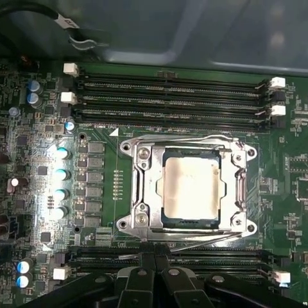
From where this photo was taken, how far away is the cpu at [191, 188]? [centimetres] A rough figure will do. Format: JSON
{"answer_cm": 18}
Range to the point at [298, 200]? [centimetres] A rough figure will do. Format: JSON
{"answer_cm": 20}
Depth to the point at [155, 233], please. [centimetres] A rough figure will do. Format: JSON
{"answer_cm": 18}
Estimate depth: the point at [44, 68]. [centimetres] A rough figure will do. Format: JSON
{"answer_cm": 19}
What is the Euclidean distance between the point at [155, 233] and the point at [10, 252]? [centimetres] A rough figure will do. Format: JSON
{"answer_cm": 10}
